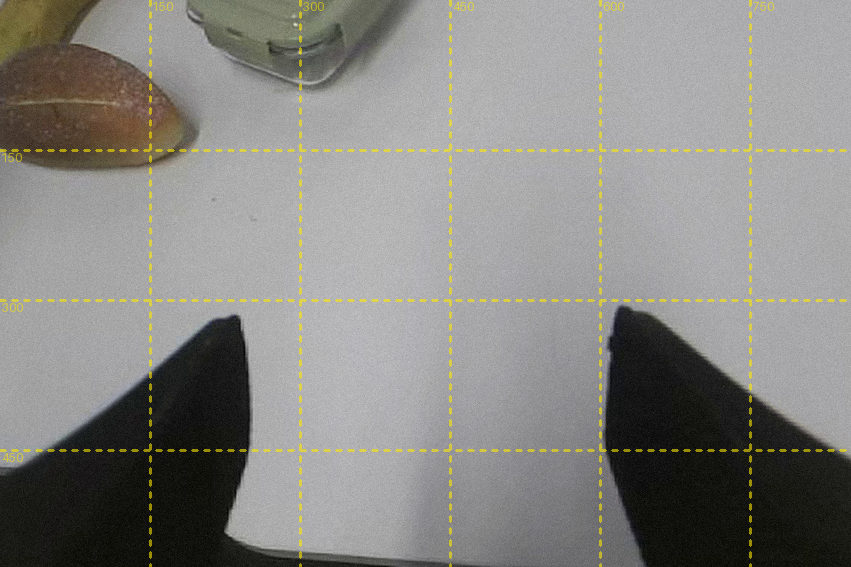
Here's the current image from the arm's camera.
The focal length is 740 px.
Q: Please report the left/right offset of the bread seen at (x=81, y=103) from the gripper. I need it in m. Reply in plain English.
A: Should be 0.177 m left.
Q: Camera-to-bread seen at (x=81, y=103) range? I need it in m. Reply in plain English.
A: It's about 0.395 m away.
